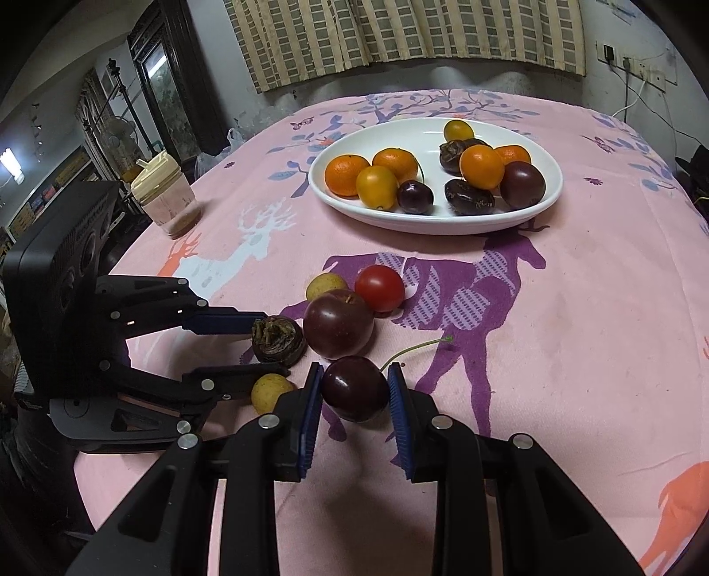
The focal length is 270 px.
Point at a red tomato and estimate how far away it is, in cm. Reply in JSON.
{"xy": [377, 285], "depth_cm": 15.7}
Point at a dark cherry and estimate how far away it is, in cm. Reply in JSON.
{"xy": [353, 387], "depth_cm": 10.7}
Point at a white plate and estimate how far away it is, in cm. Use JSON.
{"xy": [419, 137], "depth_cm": 30.7}
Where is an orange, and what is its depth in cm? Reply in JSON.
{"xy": [481, 165], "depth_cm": 16.6}
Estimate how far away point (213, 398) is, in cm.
11.9
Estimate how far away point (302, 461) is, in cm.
6.9
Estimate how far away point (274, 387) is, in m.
0.13
